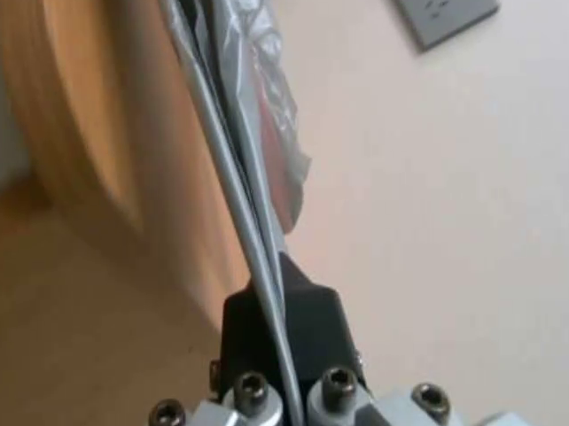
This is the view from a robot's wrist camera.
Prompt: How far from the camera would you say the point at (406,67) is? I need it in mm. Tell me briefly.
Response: 493 millimetres or so.

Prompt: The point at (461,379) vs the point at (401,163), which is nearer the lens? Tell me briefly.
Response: Looks like the point at (461,379).

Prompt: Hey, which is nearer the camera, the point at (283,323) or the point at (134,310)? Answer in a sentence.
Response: The point at (283,323) is closest.

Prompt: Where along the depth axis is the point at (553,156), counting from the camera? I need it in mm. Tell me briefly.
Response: Roughly 435 millimetres from the viewpoint.

